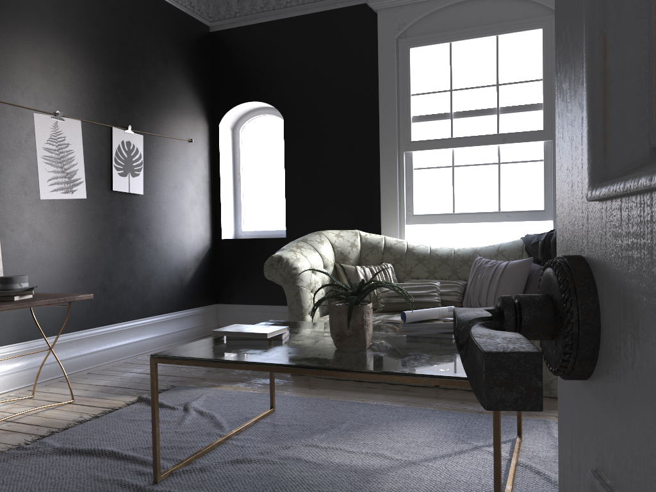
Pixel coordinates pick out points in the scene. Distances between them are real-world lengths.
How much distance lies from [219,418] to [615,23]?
10.8 ft

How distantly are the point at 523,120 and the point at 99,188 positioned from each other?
12.6ft

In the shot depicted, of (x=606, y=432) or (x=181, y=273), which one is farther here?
(x=181, y=273)

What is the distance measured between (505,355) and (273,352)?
2.28 meters

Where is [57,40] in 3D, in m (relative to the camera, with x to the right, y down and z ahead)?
(-2.17, -1.74, 4.55)

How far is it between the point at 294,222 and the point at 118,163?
1.92 metres

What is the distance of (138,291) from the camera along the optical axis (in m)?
5.40

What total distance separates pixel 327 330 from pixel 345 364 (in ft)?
2.78

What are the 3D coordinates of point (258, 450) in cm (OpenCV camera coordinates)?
(-35, 96, 282)

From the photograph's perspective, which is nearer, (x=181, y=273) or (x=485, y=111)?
(x=485, y=111)

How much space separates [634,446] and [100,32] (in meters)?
5.57

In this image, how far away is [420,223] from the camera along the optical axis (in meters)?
5.62

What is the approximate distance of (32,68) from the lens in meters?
4.34

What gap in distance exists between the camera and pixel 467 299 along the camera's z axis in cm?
459

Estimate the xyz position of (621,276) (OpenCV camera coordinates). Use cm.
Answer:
(15, 1, 29)

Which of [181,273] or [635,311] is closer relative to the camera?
[635,311]

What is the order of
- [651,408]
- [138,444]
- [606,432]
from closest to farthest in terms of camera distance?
[651,408], [606,432], [138,444]

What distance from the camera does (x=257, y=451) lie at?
2.81 m

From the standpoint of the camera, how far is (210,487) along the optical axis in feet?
7.87

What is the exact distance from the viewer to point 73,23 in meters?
4.71

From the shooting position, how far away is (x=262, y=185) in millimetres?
6726

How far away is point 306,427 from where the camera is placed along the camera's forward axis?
3.15 meters

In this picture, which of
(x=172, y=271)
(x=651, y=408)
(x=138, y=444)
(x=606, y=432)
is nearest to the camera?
(x=651, y=408)
